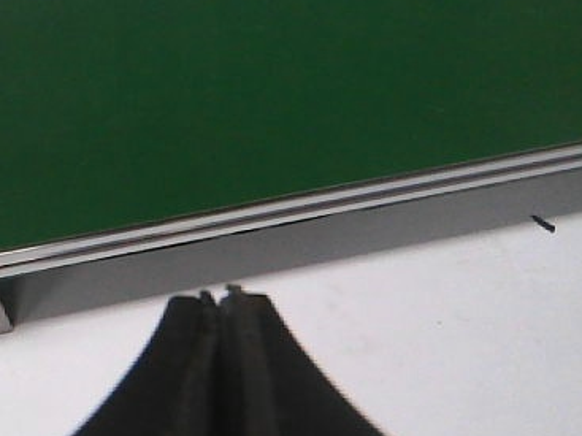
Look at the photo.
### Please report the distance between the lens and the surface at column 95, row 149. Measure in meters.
Around 0.326 meters.

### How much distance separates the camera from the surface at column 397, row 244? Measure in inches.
Roughly 15.8 inches.

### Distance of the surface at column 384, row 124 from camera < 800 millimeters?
Yes.

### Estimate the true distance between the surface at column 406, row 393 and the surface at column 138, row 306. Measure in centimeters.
The distance is about 12.9 centimeters.

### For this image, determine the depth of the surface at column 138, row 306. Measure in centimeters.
36.7 centimeters.

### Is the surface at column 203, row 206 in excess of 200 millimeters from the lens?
Yes.

